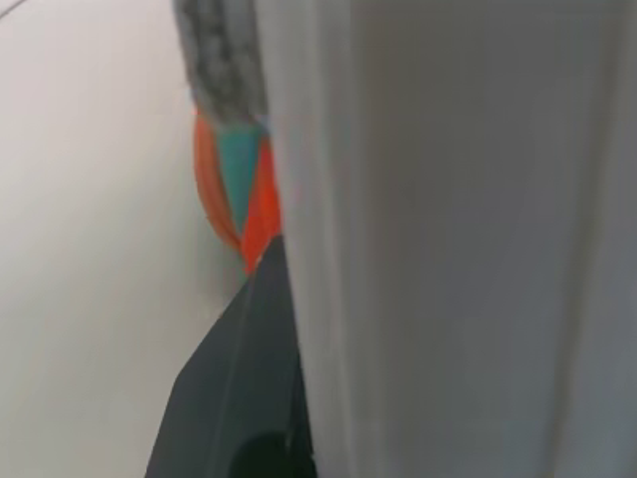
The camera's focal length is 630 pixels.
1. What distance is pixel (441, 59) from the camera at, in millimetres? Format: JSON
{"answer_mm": 48}
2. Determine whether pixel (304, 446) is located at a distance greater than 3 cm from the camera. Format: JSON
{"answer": true}
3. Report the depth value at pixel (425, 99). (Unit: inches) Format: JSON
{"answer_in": 2.0}
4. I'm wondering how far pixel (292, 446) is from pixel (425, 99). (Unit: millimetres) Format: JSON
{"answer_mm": 35}
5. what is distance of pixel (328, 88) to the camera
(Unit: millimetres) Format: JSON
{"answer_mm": 52}
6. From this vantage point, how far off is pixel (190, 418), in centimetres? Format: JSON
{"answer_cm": 6.3}
